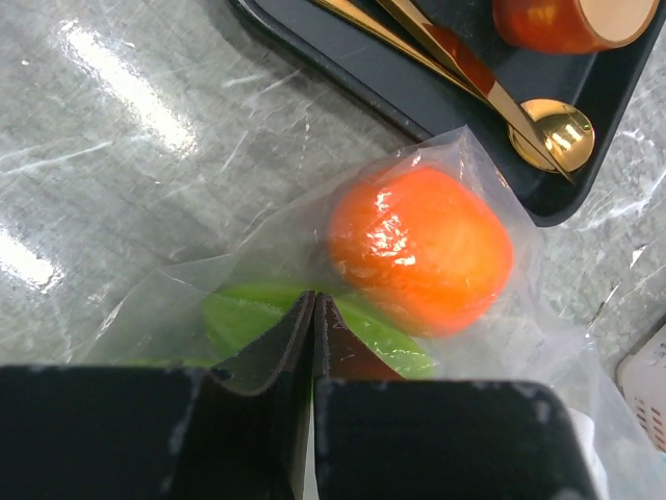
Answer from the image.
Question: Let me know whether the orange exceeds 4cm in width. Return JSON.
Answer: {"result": true}

